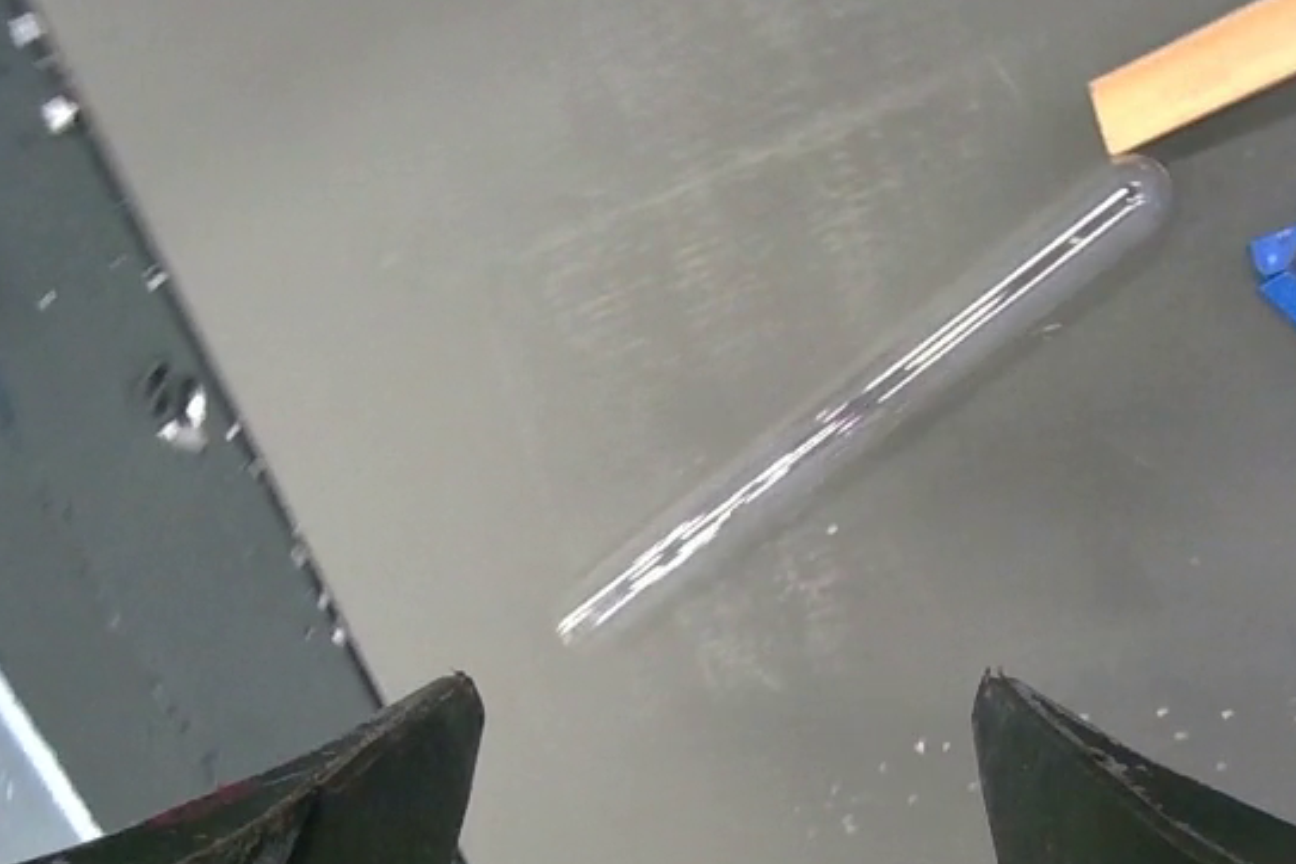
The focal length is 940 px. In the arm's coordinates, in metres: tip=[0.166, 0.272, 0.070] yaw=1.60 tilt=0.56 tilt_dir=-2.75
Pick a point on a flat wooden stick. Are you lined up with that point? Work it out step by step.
Flat wooden stick: pixel (1275, 60)
Where the gripper would land: (790, 567)
Error right in the image ≈ 0.077 m
Error up in the image ≈ 0.096 m
Image right, in the arm's axes = (cos(yaw), sin(yaw)) = (cos(1.60), sin(1.60)) = (-0.029, 1.000)
Image up, in the arm's axes = (-sin(yaw), cos(yaw)) = (-1.000, -0.029)
Move = error right * image right + error up * image up = 0.077 * (-0.029, 1.000) + 0.096 * (-1.000, -0.029) = (-0.098, 0.074) m
Target = tip + move = (0.166, 0.272) + (-0.098, 0.074) = (0.068, 0.346) m
Distance to move = sqrt((-0.098)^2 + 0.074^2) = 0.123 m
Lined up (within 0.02 m)? 0.123 >= 0.02, so no
